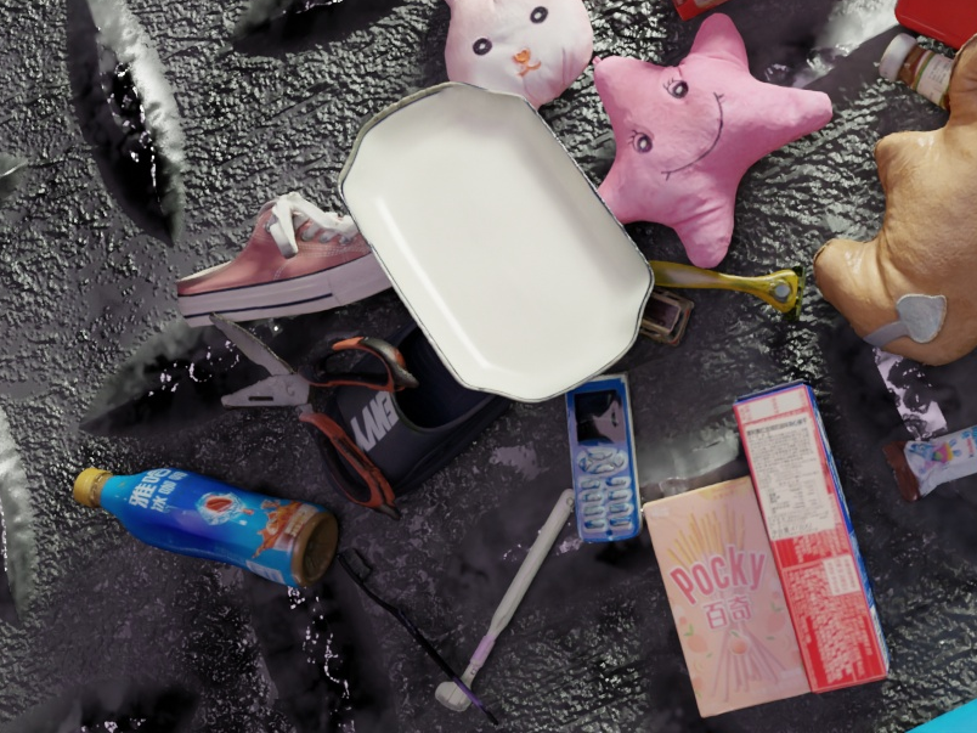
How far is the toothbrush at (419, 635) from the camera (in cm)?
85.2
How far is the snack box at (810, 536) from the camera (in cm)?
78.5
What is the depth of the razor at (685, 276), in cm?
82.1
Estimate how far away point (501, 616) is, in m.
0.839
